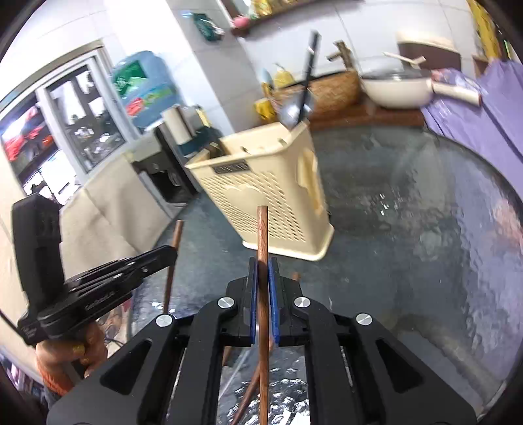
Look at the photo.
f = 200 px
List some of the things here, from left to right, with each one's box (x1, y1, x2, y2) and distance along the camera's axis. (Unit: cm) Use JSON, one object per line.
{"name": "blue water bottle", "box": [111, 51, 182, 129], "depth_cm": 66.2}
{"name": "cream plastic utensil holder", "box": [186, 121, 334, 261], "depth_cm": 16.6}
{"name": "brown wicker basket", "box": [270, 69, 360, 121], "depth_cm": 57.8}
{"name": "metal ladle", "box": [279, 31, 320, 130], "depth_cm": 16.7}

